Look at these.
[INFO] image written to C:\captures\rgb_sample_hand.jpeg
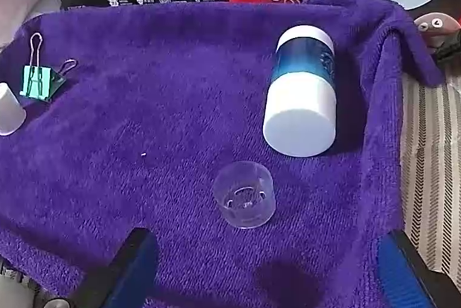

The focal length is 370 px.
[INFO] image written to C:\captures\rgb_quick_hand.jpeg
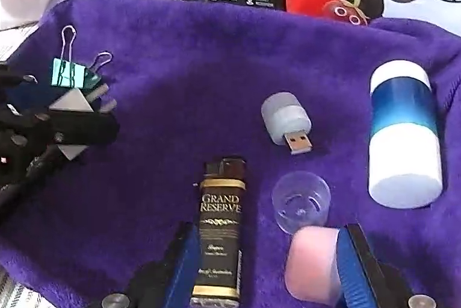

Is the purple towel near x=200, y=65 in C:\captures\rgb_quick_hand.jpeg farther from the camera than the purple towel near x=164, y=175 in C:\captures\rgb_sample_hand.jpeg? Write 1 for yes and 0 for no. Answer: 1
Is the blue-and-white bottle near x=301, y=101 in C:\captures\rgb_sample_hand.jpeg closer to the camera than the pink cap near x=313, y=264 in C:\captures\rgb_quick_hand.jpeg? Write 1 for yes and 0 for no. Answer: 0
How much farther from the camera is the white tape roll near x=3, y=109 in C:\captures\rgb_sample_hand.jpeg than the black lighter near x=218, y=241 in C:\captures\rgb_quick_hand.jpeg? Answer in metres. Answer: 0.06 m
